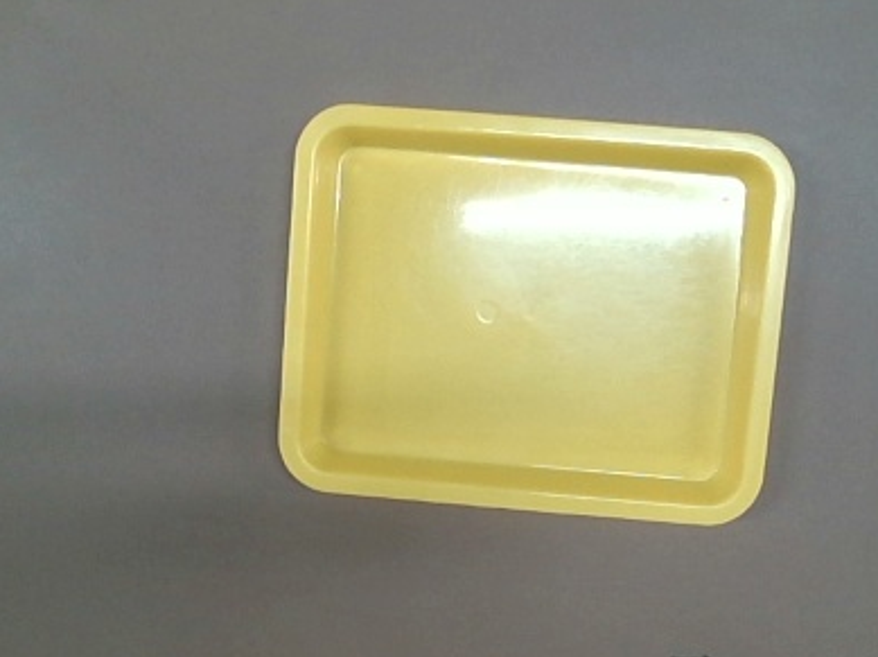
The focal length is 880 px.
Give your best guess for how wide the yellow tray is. 13.0 inches
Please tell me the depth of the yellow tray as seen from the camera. 24.1 inches
